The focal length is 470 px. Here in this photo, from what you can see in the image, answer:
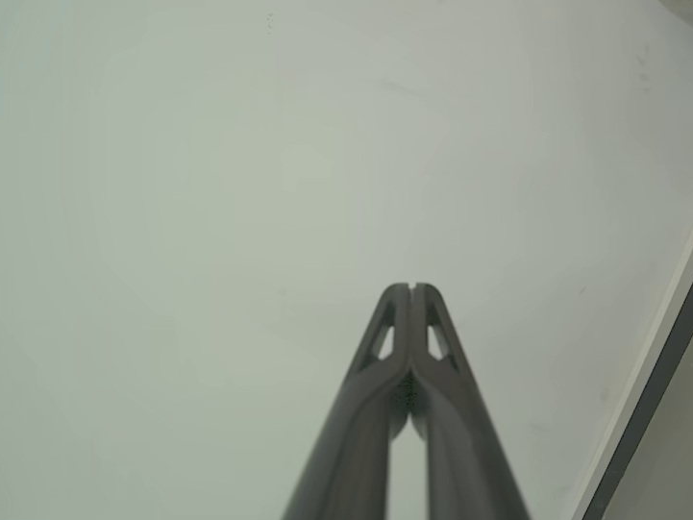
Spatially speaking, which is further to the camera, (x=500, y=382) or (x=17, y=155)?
(x=500, y=382)

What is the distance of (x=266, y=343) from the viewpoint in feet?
2.231

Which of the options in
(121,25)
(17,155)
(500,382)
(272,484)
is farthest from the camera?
(272,484)

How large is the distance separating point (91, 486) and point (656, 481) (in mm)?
965

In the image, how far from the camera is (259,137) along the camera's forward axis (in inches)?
21.42

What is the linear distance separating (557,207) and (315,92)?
0.315 meters

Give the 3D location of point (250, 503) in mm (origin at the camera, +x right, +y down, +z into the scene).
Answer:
(-173, 435, 854)

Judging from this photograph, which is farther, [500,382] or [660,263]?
[500,382]

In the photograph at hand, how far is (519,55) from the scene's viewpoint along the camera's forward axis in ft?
1.560

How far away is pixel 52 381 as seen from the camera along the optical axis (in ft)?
2.420

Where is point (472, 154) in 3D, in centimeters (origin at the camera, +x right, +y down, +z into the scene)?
(14.4, -12.3, 53.0)

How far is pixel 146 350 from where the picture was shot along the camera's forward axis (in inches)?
27.57

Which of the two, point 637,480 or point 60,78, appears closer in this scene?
point 60,78

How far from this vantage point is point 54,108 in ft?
1.796

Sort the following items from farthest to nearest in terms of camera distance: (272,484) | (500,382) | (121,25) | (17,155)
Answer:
(272,484) > (500,382) > (17,155) > (121,25)

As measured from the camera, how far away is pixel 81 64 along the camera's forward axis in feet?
1.717

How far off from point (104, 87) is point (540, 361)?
652 millimetres

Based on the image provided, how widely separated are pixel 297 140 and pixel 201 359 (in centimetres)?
35.6

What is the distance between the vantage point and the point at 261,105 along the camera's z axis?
0.526 metres

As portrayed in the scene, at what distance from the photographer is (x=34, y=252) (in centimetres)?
63.5

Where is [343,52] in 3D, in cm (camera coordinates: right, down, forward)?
(-0.4, -21.5, 49.3)

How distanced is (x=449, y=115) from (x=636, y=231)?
29.0 centimetres

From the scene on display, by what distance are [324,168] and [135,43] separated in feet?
0.739
